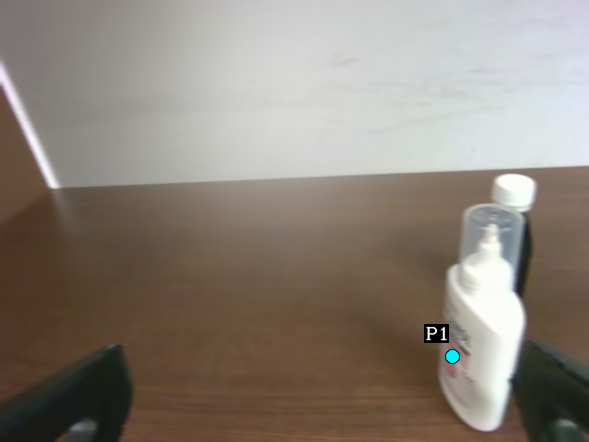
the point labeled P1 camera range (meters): 0.251
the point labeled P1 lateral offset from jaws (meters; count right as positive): 0.080
